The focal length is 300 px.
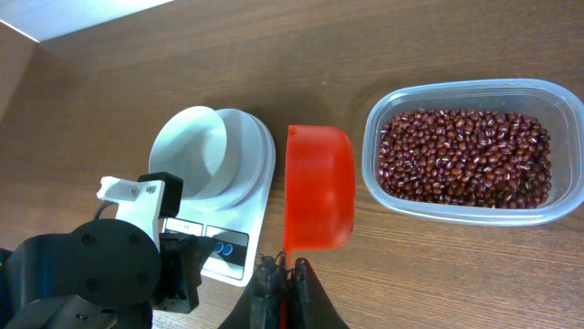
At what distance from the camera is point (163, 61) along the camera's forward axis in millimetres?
585

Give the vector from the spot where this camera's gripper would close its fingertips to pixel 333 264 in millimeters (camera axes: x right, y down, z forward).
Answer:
(49, 76, 232)

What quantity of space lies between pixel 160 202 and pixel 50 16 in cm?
83.5

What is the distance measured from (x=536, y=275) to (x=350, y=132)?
0.223 m

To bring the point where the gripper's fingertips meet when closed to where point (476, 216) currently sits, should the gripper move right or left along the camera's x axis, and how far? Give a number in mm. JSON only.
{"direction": "right", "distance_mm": 141}

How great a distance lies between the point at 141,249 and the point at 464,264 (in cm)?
27.7

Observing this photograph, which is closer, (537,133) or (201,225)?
(537,133)

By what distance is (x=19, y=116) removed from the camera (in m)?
0.787

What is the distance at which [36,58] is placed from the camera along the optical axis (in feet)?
2.830

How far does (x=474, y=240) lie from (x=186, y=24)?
0.609 metres

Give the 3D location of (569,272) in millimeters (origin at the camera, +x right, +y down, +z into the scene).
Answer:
(233, 91, 245)

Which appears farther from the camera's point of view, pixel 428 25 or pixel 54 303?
pixel 428 25

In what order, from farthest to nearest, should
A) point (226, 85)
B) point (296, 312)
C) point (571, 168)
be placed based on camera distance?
point (226, 85), point (571, 168), point (296, 312)

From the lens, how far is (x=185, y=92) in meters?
0.527

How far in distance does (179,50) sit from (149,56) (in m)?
0.087

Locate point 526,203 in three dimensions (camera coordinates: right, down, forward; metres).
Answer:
(0.191, 0.032, 0.237)

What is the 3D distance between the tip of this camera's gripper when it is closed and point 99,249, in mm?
135

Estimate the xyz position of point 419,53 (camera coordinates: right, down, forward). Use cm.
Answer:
(16.0, -13.6, 36.3)

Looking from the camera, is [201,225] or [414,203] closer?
[414,203]

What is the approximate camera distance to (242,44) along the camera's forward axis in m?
0.504

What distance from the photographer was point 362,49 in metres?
0.399

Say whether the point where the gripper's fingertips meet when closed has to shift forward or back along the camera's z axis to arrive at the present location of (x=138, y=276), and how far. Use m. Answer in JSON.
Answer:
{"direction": "forward", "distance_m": 0.084}

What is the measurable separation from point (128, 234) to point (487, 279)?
300 millimetres

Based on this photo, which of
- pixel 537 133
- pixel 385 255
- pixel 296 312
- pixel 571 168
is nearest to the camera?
pixel 296 312

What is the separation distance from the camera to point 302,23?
461 millimetres

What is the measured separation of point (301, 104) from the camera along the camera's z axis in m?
0.412

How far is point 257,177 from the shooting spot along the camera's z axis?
374mm
